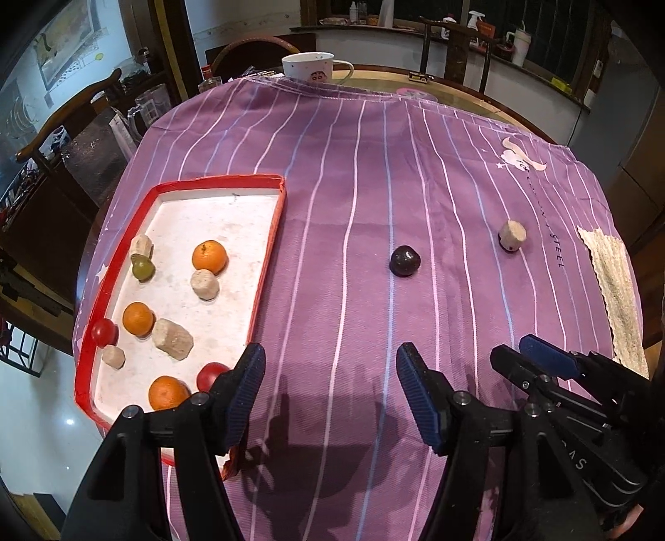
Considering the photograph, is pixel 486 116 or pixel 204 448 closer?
pixel 204 448

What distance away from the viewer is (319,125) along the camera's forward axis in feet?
1.206

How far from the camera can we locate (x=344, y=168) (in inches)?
12.09

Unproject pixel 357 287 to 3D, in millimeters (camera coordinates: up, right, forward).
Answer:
(-6, 23, 229)

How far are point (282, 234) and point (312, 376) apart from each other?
0.470 feet

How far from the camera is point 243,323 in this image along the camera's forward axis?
0.215 meters

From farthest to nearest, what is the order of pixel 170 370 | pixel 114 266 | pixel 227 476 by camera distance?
pixel 114 266 > pixel 170 370 > pixel 227 476

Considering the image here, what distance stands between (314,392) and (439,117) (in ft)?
1.657

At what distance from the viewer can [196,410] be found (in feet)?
0.224

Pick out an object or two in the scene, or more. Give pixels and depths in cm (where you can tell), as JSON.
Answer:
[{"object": "white mug", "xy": [309, 66], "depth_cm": 34.3}, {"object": "dark plum", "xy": [404, 260], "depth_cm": 22.3}, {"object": "red-rimmed white tray", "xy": [267, 245]}, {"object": "beige chunk", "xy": [513, 236], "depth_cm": 22.8}, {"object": "green fruit", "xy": [143, 268], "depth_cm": 22.6}]

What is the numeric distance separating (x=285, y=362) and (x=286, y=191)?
19.3 cm

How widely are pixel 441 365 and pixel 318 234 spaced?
6.70 inches

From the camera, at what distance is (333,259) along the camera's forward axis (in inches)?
9.53

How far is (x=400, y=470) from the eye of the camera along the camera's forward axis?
6.02 inches

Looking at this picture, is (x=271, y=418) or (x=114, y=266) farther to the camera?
(x=114, y=266)

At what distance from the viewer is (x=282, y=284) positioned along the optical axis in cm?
23.2

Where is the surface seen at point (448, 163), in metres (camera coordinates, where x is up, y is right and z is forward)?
(0.167, 0.168, 0.313)

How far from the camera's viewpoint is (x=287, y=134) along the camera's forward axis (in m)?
0.346
